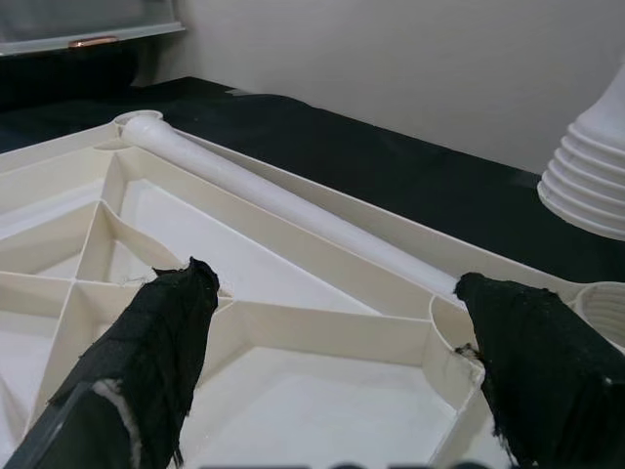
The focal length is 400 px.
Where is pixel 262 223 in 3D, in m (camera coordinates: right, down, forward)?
(-0.038, -0.010, 0.281)

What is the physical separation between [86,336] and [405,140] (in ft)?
1.272

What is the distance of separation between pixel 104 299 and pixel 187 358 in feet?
0.538

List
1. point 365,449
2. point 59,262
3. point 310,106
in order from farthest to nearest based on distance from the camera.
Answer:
point 310,106 > point 59,262 > point 365,449

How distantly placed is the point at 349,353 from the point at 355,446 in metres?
0.046

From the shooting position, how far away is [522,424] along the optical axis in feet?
0.249

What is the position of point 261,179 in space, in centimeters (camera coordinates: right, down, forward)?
(-4.2, -4.5, 30.7)

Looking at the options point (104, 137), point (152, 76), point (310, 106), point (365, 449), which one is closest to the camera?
point (365, 449)

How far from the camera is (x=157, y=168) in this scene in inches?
13.57

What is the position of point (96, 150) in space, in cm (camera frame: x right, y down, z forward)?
(-21.1, -8.4, 38.2)

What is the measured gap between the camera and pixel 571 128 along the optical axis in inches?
7.17

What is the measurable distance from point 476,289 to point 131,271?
8.76 inches

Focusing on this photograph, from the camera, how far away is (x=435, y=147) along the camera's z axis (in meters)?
0.460

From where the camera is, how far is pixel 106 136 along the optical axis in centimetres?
39.9

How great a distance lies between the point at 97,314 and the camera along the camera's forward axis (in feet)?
0.720

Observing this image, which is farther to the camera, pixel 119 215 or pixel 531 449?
pixel 119 215

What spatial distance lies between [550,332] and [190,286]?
0.071m

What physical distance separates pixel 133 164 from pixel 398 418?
0.308 meters

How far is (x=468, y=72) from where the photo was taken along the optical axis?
443 millimetres

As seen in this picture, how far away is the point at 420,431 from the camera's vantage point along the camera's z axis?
6.71 inches

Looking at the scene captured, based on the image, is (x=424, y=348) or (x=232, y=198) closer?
(x=424, y=348)

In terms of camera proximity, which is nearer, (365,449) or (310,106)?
(365,449)

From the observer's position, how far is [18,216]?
30.8 cm
